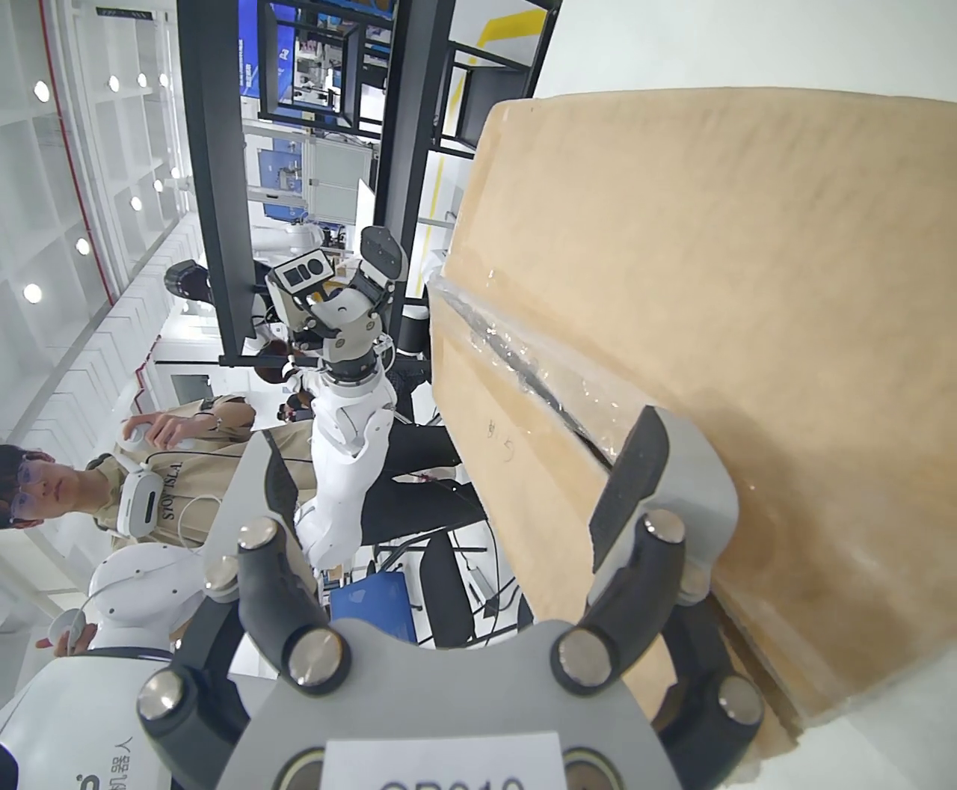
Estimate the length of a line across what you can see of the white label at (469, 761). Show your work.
Physical span ~ 3.1 cm
Edges: (324, 761), (562, 761)
Apparent span = 562 - 324 = 238 px
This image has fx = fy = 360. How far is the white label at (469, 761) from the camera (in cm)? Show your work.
Depth = focal length * physical span / apparent span = 360 * 3.1 / 238 = 4.7 cm
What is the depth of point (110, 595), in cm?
42.6
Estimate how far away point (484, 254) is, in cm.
23.2
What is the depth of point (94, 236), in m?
3.836
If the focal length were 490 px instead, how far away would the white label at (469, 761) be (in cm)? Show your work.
Depth = focal length * physical span / apparent span = 490 * 3.1 / 238 = 6.4 cm
